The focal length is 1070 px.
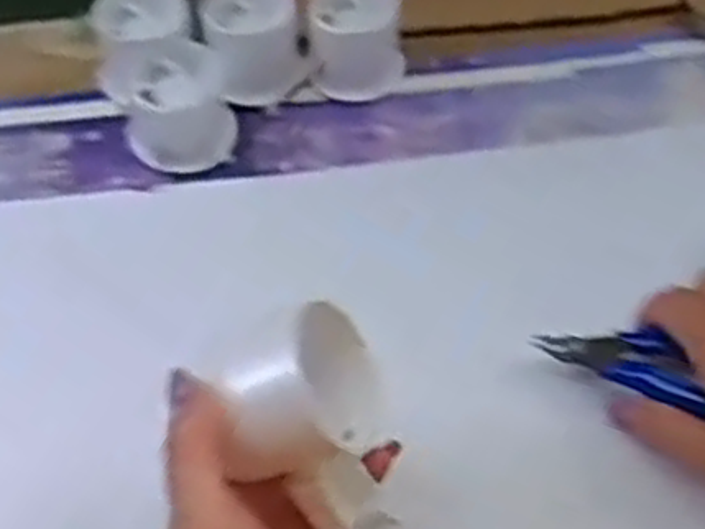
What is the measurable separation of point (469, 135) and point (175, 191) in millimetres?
171

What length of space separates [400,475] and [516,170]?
7.68 inches

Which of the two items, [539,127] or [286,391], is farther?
[539,127]

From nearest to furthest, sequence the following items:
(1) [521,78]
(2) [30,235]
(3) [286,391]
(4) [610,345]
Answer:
(3) [286,391], (4) [610,345], (2) [30,235], (1) [521,78]

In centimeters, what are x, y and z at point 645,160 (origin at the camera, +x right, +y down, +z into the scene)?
(16.7, -5.9, 61.6)

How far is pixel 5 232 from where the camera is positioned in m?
0.567

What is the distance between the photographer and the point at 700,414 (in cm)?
47.6

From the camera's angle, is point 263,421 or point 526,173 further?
point 526,173

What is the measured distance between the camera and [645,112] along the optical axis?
635 mm

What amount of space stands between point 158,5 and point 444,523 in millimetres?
340

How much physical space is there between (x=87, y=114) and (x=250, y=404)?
0.322 metres

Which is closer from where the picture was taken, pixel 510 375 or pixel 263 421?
pixel 263 421

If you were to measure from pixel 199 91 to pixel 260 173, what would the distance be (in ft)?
0.190

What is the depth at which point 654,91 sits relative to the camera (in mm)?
652

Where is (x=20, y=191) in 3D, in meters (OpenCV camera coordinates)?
(-0.185, -0.040, 0.600)

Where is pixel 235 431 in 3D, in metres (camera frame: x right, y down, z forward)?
(-0.041, 0.058, 0.369)

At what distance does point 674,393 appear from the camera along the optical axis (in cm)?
48.5

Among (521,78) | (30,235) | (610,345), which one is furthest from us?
(521,78)

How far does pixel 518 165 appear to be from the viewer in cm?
61.4

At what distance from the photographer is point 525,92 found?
64.1cm

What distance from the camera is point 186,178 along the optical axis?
595 millimetres

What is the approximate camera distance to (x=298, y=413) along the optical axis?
1.195ft

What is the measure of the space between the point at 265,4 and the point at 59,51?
0.137 m
